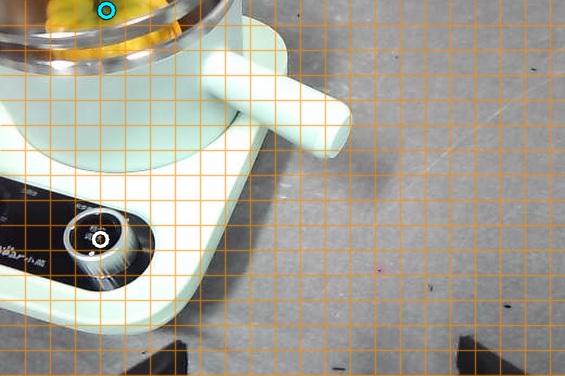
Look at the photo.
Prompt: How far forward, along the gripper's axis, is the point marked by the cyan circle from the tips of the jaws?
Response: 0.222 m

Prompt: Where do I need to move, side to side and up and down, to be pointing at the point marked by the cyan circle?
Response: left by 0.130 m, then up by 0.093 m

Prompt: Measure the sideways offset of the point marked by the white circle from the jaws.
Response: left by 0.117 m

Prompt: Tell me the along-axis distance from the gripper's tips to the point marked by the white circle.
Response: 0.137 m

